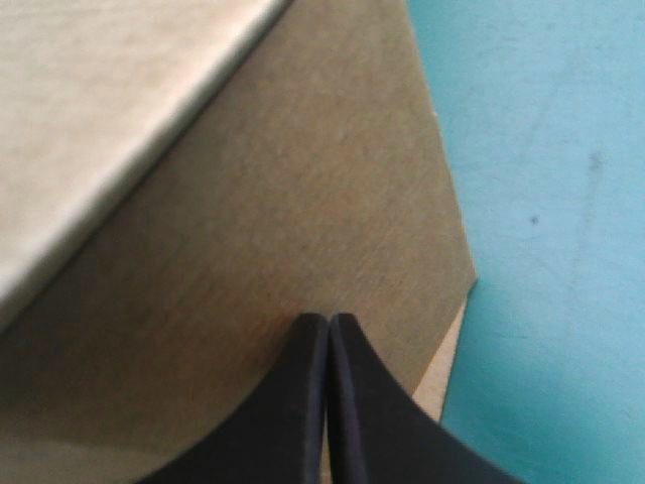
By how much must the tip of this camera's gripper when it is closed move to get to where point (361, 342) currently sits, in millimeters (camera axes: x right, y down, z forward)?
(7, -7, -21)

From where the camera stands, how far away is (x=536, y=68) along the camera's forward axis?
0.814 ft

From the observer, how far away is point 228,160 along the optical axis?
8.1cm

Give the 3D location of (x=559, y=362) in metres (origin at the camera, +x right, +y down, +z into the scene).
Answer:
(0.100, 0.061, 0.211)

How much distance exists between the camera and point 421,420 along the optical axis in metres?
0.076

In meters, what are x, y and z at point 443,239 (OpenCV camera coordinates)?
(0.043, 0.007, 0.174)

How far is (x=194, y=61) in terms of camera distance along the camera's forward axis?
0.071 meters

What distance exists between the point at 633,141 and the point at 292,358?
202 mm

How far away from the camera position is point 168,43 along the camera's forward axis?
0.075m

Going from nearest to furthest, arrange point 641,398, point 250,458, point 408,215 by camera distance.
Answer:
point 250,458 < point 408,215 < point 641,398

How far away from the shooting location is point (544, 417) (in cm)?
20.8

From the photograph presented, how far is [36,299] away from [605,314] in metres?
0.214

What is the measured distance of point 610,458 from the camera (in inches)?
7.68

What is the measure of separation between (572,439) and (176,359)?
0.179m

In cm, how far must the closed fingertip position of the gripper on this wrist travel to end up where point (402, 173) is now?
4.8

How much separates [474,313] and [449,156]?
0.258 ft

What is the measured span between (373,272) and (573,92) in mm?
162

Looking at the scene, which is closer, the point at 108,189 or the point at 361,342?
the point at 108,189

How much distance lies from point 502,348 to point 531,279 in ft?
0.109

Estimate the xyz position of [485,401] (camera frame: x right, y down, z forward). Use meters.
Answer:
(0.071, 0.080, 0.218)

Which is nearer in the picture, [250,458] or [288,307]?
[250,458]

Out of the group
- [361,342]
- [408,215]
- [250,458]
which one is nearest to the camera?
[250,458]

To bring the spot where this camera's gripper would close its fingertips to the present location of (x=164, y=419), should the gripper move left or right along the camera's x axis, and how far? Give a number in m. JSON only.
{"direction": "left", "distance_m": 0.032}

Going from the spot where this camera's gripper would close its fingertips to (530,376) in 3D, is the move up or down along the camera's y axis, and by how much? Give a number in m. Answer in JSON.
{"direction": "down", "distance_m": 0.035}

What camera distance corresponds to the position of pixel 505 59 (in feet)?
0.837

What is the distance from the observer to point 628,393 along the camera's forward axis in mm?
199

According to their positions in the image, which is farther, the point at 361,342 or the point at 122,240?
the point at 361,342
